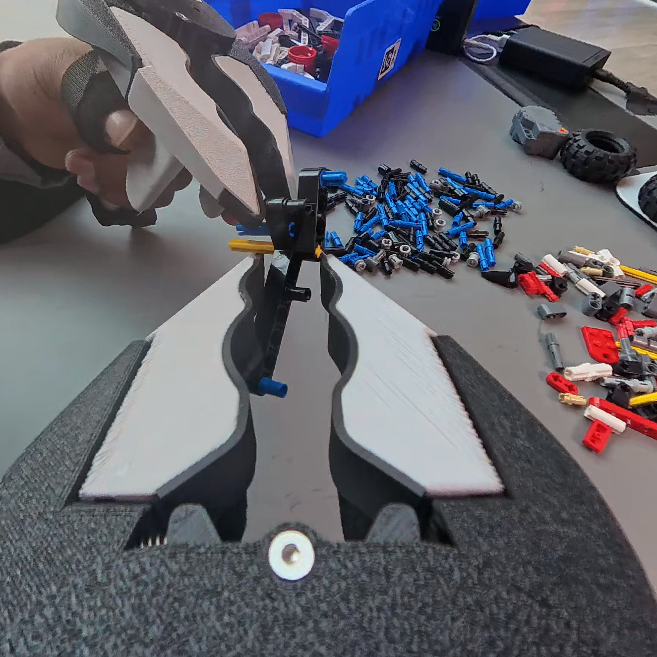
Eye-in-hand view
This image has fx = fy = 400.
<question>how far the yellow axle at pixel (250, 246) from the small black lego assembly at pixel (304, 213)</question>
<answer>distance from the yellow axle at pixel (250, 246) to the small black lego assembly at pixel (304, 213) is roughly 1.0 in</answer>
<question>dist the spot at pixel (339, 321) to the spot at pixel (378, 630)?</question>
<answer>The actual distance between the spot at pixel (339, 321) and the spot at pixel (378, 630) is close to 2.5 in.</answer>
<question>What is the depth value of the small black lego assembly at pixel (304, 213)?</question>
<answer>The distance between the lens and the small black lego assembly at pixel (304, 213) is 4.8 in.</answer>
